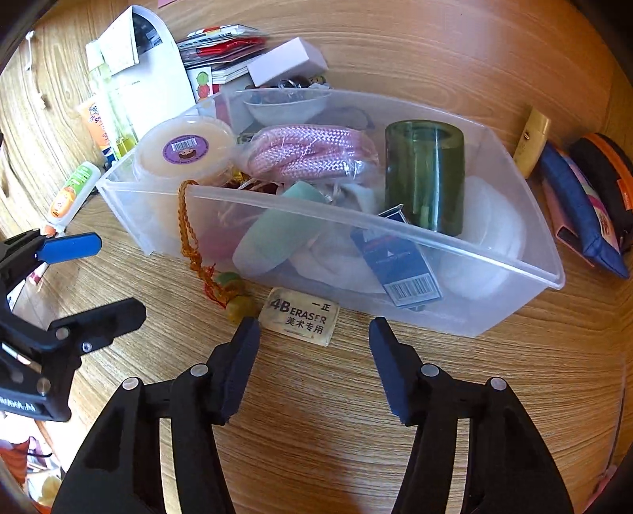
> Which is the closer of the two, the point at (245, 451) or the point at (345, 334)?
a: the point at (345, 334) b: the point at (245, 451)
b: the point at (245, 451)
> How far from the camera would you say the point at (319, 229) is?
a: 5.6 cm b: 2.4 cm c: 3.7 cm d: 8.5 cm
d: 8.5 cm
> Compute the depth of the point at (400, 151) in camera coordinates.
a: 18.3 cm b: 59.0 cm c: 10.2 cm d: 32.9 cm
c: 10.2 cm
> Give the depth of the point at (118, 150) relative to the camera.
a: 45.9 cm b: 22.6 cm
b: 22.6 cm
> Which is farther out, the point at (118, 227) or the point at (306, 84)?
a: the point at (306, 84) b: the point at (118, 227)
a: the point at (306, 84)
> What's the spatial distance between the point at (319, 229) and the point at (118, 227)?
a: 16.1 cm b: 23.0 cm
b: 23.0 cm
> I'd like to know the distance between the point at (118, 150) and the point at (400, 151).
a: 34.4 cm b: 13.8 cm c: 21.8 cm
a: 34.4 cm
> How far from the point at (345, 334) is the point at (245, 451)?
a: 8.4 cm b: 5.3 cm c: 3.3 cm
a: 8.4 cm
